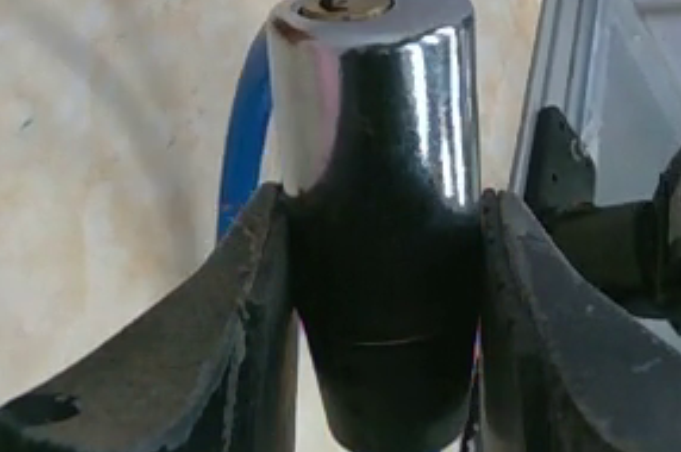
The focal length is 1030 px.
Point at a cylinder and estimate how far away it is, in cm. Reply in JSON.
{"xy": [372, 36], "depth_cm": 11.0}
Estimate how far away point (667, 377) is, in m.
0.081
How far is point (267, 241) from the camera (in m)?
0.117
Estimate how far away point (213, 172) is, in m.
0.369
